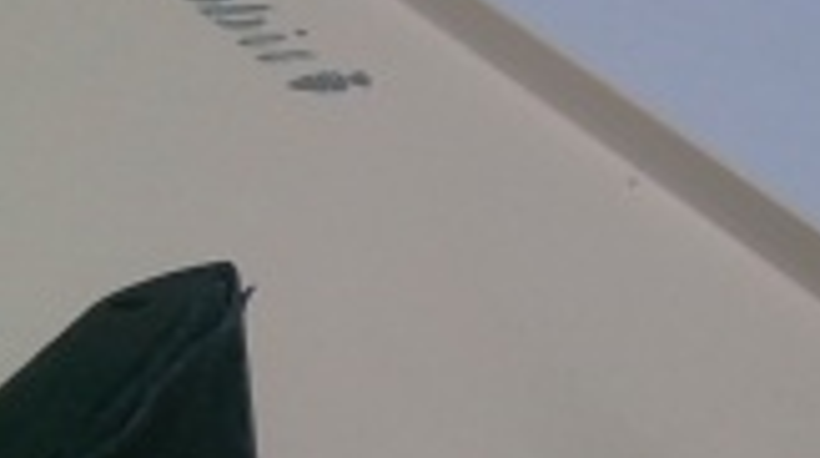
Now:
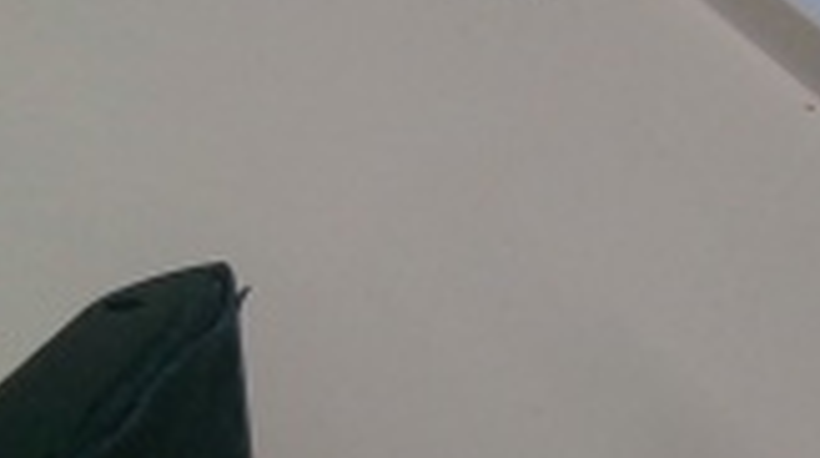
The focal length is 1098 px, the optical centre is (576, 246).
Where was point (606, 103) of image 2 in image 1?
[426, 197]
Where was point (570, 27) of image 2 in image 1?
[391, 127]
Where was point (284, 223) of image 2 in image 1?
hidden
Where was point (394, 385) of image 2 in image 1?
out of view
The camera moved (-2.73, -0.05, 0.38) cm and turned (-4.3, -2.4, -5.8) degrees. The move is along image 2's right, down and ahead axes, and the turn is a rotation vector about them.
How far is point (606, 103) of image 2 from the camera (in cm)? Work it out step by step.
Same point in image 1: (426, 197)
Lens distortion: small
Without the rotation = (426, 197) rotated by (4.3, 2.4, 5.8) degrees = (482, 102)
Shift in x = 482 - 606 = -124 px
Pixels from centre = 482 - 576 = -94 px
Depth = (focal length * move right - pixels from centre * move ahead) / shift = (1098 * (-2.73) - (-94) * 0.38) / (-124) = (-2997.54 - (-35.72)) / (-124) = -2961.82 / (-124) = 23.9 cm
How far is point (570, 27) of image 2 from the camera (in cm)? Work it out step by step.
Same point in image 1: (391, 127)
Lens distortion: small
Without the rotation = (391, 127) rotated by (4.3, 2.4, 5.8) degrees = (453, 28)
Shift in x = 453 - 570 = -117 px
Pixels from centre = 453 - 576 = -123 px
Depth = (focal length * move right - pixels from centre * move ahead) / shift = (1098 * (-2.73) - (-123) * 0.38) / (-117) = (-2997.54 - (-46.74)) / (-117) = -2950.8 / (-117) = 25.2 cm
